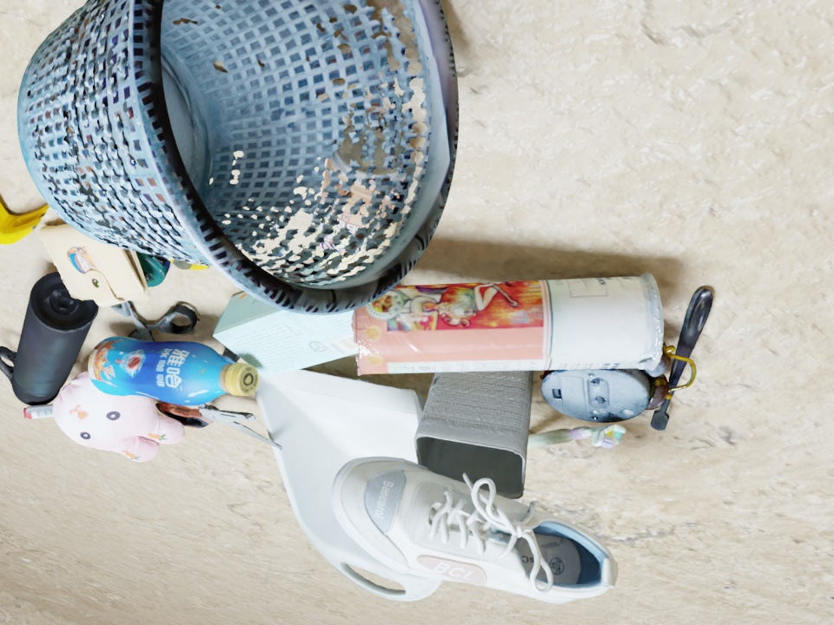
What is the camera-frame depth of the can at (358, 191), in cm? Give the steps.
Edge pixels: (382, 127), (347, 278)
True size parallel to the image plane ≈ 11.2 cm
Apparent size = sqrt((382 - 347)^2 + (278 - 127)^2) = 155 px
Focal length ≈ 800 px
Depth = focal length * true size / apparent size = 800 * 11.2 / 155 = 57.8 cm
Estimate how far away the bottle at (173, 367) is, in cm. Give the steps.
Edge pixels: (87, 366), (258, 379)
True size parallel to the image plane ≈ 17.4 cm
Apparent size = sqrt((258 - 87)^2 + (379 - 366)^2) = 171 px
Depth = focal length * true size / apparent size = 800 * 17.4 / 171 = 81.4 cm
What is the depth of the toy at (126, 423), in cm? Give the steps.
Edge pixels: (59, 392), (180, 441)
True size parallel to the image plane ≈ 15.7 cm
Apparent size = sqrt((180 - 59)^2 + (441 - 392)^2) = 131 px
Depth = focal length * true size / apparent size = 800 * 15.7 / 131 = 95.9 cm
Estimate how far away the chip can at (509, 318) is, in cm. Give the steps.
Edge pixels: (355, 339), (663, 324)
True size parallel to the image plane ≈ 22.9 cm
Apparent size = sqrt((663 - 355)^2 + (339 - 324)^2) = 308 px
Depth = focal length * true size / apparent size = 800 * 22.9 / 308 = 59.5 cm
